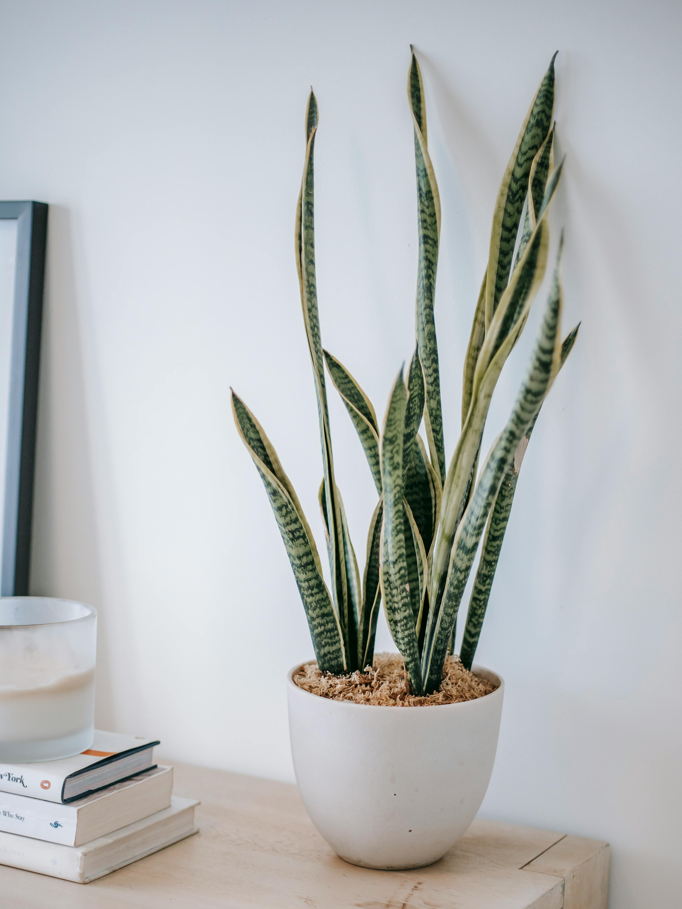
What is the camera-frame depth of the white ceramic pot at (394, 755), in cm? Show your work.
Edges: (290, 749), (496, 749)
Real size parallel to the image plane ≈ 17.6 cm
Size in pixels = 496 - 290 = 206 px
Focal length ≈ 830 px
Distance = focal length × real size / size in pixels = 830 × 17.6 / 206 = 70.9 cm
